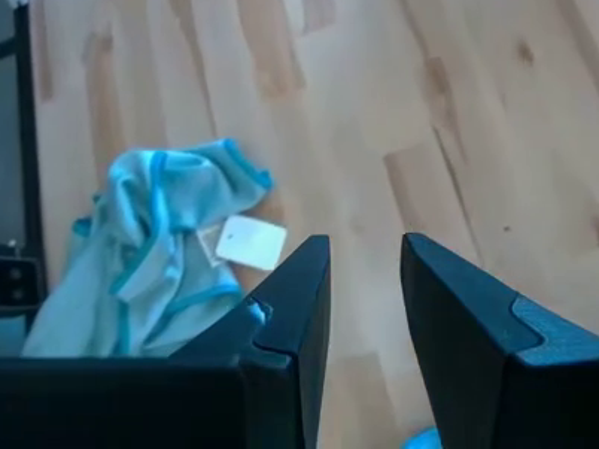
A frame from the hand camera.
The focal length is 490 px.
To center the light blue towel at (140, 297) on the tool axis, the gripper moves 15.7 centimetres to the left and 16.0 centimetres down.
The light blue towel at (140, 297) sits 31.3 centimetres from the gripper's fingertips.
